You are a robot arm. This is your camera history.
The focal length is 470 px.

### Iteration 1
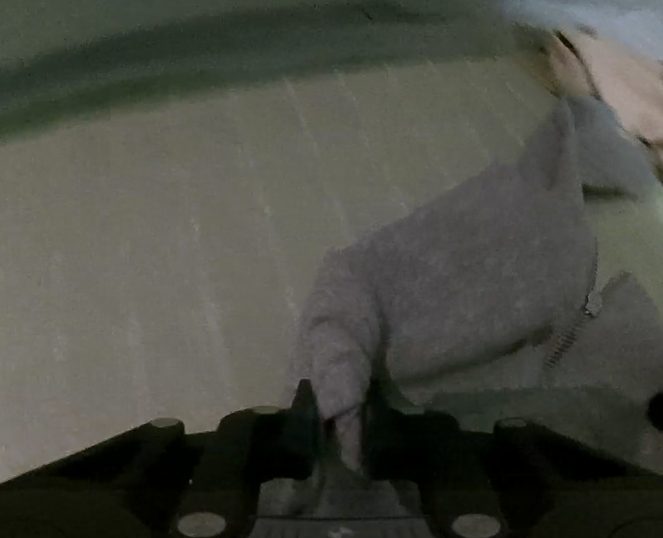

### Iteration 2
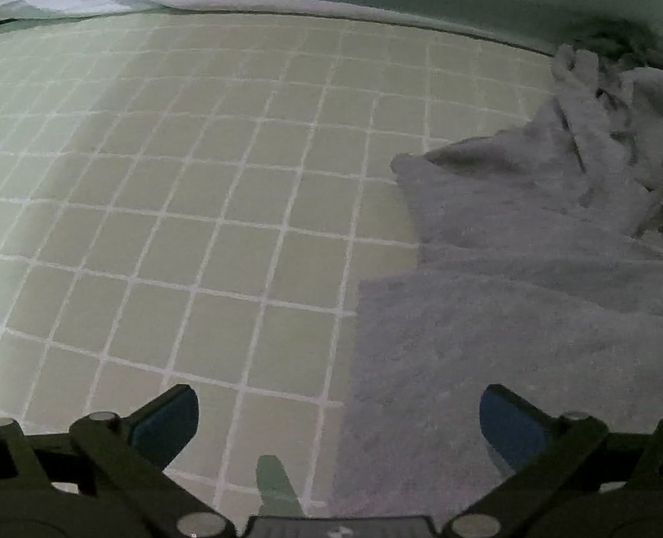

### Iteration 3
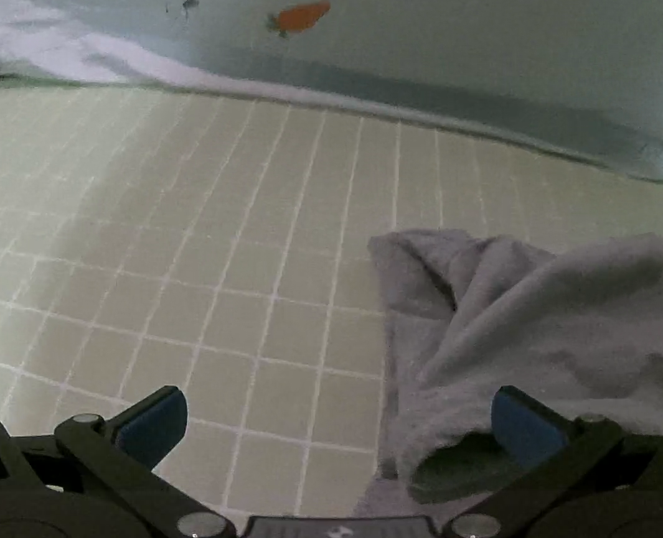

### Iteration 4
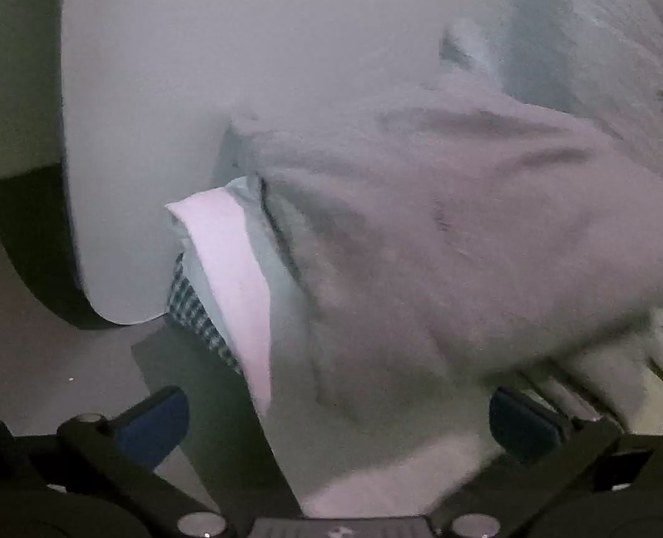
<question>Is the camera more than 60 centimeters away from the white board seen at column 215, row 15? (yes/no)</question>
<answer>no</answer>
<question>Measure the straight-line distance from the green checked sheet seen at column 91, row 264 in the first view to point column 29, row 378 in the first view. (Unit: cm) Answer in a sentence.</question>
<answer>The actual distance between the green checked sheet seen at column 91, row 264 in the first view and point column 29, row 378 in the first view is close to 6.2 centimeters.</answer>
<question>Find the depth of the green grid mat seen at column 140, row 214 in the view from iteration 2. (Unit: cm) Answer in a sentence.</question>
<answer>The distance between the lens and the green grid mat seen at column 140, row 214 in the view from iteration 2 is 26.4 centimeters.</answer>
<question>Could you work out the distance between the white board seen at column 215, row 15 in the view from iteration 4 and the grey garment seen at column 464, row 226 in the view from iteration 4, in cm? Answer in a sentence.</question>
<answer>As the crow flies, the white board seen at column 215, row 15 in the view from iteration 4 to the grey garment seen at column 464, row 226 in the view from iteration 4 is 21.0 centimeters.</answer>
